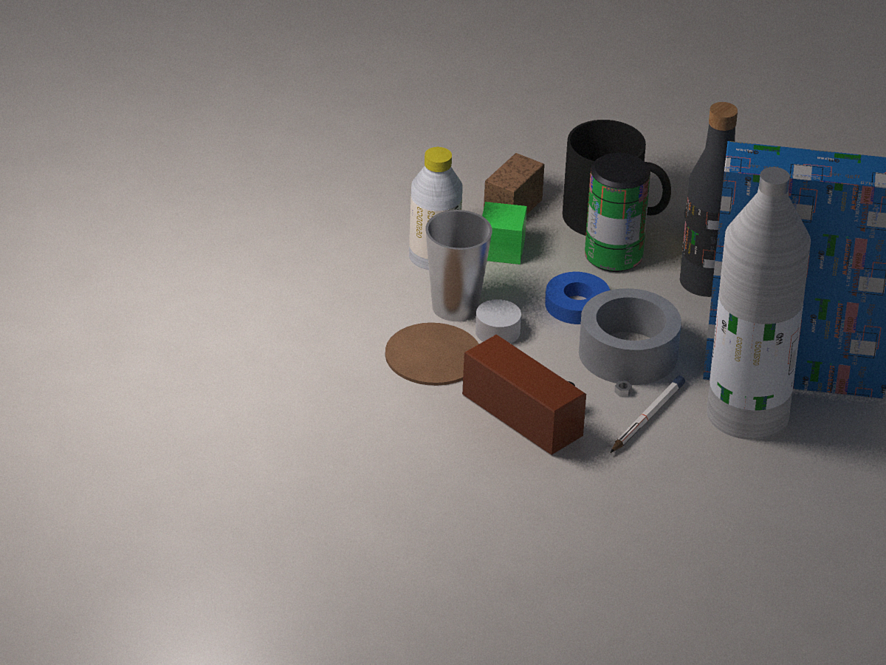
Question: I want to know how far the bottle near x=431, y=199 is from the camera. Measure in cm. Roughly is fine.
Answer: Around 392 cm.

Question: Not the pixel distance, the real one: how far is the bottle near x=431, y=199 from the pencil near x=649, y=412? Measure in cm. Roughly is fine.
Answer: Around 36 cm.

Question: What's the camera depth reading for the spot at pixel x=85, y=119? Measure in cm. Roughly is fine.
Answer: Around 419 cm.

